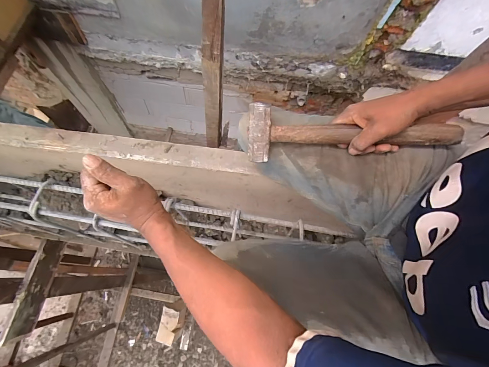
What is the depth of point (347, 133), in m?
0.400
